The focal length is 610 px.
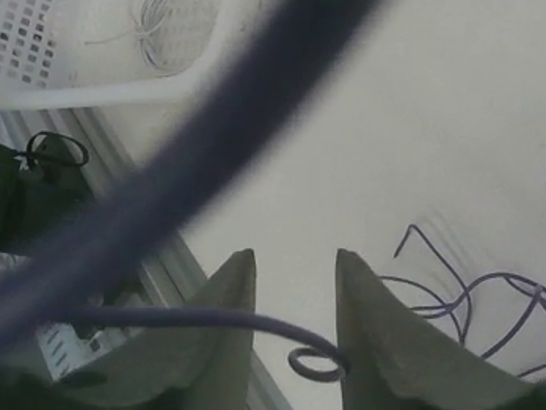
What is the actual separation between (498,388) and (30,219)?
0.439 m

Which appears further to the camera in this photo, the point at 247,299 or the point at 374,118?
the point at 374,118

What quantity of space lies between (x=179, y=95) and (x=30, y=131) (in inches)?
12.86

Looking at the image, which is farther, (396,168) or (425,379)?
(396,168)

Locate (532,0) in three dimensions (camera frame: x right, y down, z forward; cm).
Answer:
(15.0, -11.7, 34.5)

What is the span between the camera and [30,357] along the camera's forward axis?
0.524 meters

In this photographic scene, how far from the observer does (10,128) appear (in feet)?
2.091

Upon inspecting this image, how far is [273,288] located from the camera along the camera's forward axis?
400 millimetres

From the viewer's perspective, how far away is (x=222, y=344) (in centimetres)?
9.3

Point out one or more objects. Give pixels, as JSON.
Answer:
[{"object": "blurred thick purple hose", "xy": [265, 85]}]

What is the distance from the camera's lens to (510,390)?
7.0cm

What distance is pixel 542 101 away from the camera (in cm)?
32.7

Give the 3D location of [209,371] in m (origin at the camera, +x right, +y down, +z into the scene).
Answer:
(-0.008, 0.022, 0.082)

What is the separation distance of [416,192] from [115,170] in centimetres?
27.6

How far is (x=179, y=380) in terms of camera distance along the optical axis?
0.075 m

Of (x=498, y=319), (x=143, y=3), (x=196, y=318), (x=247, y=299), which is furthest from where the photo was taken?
(x=143, y=3)

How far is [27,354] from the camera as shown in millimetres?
528

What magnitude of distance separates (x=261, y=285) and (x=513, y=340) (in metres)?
0.165
